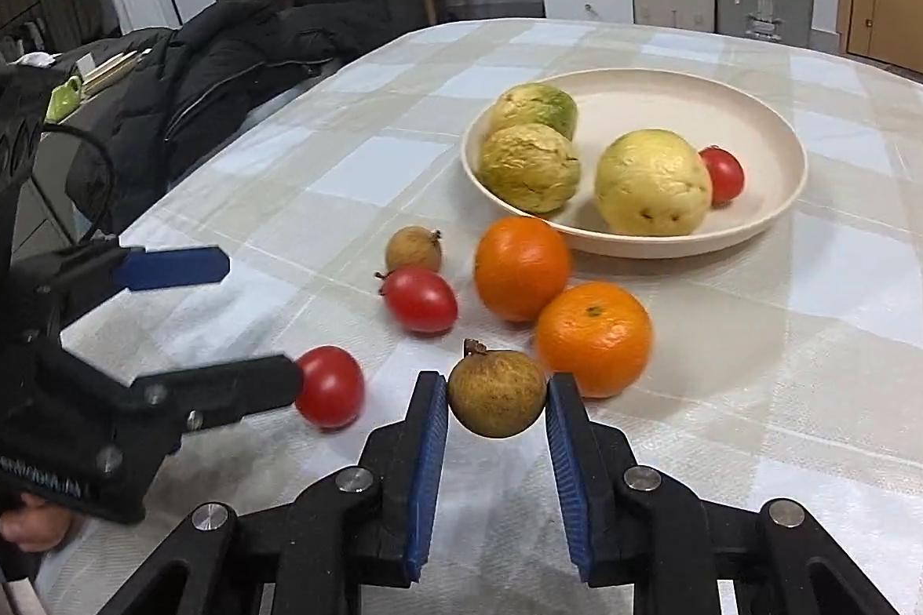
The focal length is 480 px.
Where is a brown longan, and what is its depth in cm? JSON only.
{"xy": [413, 249], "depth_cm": 20.9}
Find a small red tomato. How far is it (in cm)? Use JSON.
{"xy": [723, 172], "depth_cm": 21.9}
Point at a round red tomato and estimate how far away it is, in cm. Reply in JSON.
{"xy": [330, 384], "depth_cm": 16.1}
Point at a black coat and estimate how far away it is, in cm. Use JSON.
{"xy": [220, 74], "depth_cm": 62.0}
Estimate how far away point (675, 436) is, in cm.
15.1
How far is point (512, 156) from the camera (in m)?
0.22
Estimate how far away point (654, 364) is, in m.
0.17
